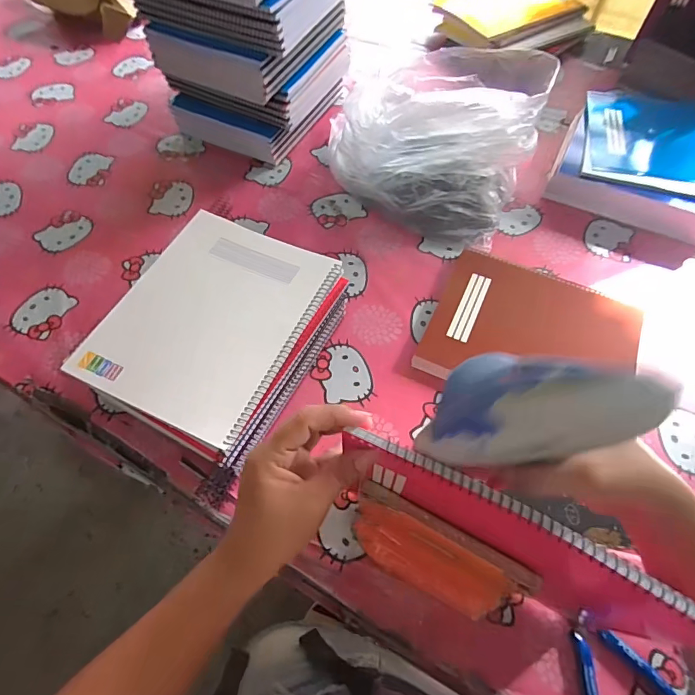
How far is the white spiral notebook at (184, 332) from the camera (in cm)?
48.0
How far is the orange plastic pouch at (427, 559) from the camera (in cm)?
43.1
